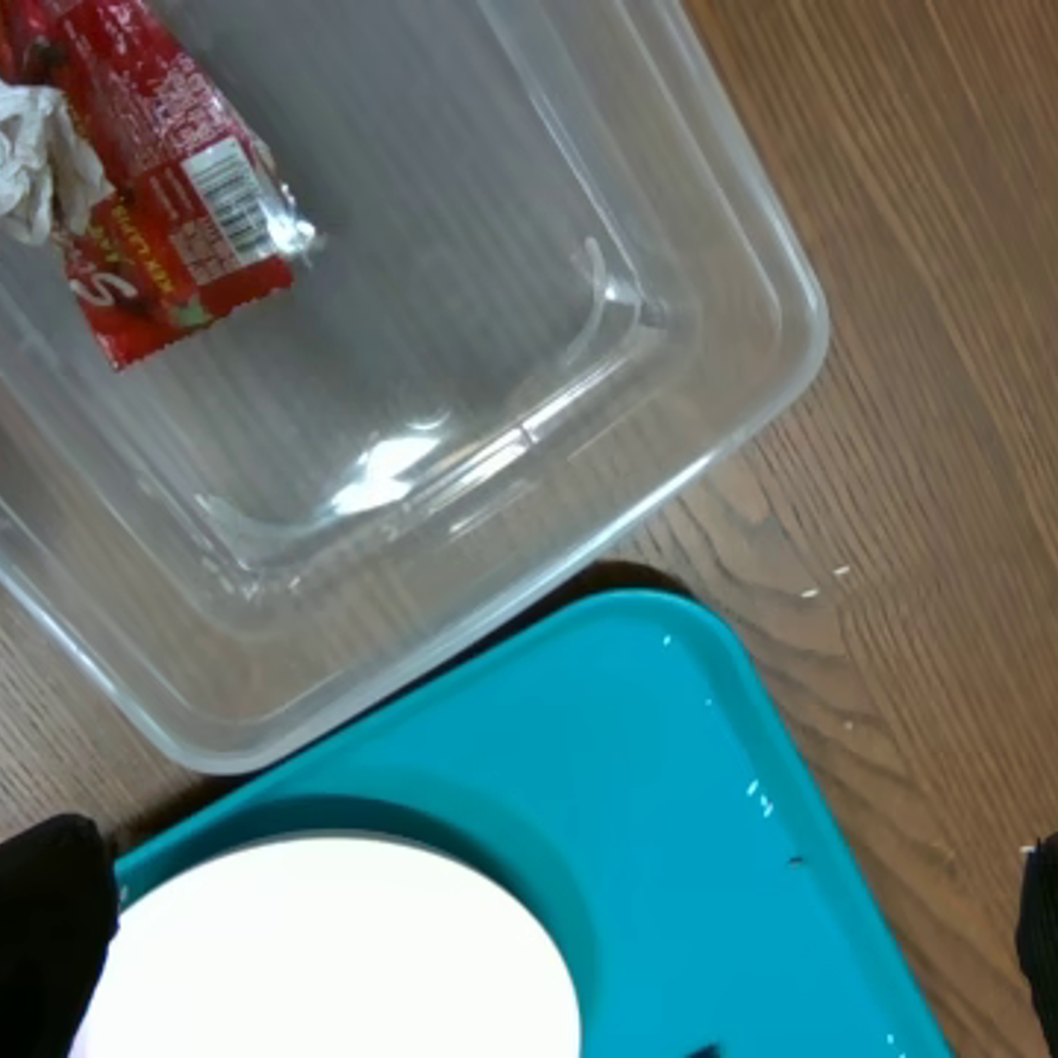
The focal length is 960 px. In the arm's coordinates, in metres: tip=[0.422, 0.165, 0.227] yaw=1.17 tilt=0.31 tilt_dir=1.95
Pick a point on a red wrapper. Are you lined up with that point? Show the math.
Red wrapper: at (198, 233)
Where the gripper would land: (414, 469)
Error right in the image ≈ -0.058 m
Error up in the image ≈ 0.071 m
Image right, in the arm's axes = (cos(yaw), sin(yaw)) = (cos(1.17), sin(1.17)) = (0.390, 0.921)
Image up, in the arm's axes = (-sin(yaw), cos(yaw)) = (-0.921, 0.390)
Move = error right · image right + error up · image up = -0.058 · (0.390, 0.921) + 0.071 · (-0.921, 0.390) = (-0.088, -0.026) m
Goal = tip + move = (0.422, 0.165) + (-0.088, -0.026) = (0.334, 0.139) m
Length of the move = √((-0.088)² + (-0.026)²) = 0.092 m
Lined up (within 0.02 m)? 0.092 ≥ 0.02, so no
